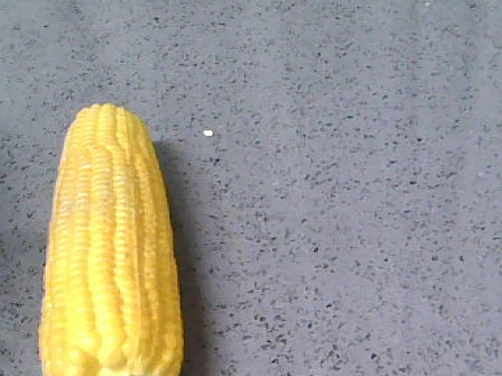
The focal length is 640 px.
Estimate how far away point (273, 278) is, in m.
0.283
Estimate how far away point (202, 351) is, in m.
0.263
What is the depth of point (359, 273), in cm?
28.0
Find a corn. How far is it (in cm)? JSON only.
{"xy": [110, 329], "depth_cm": 21.8}
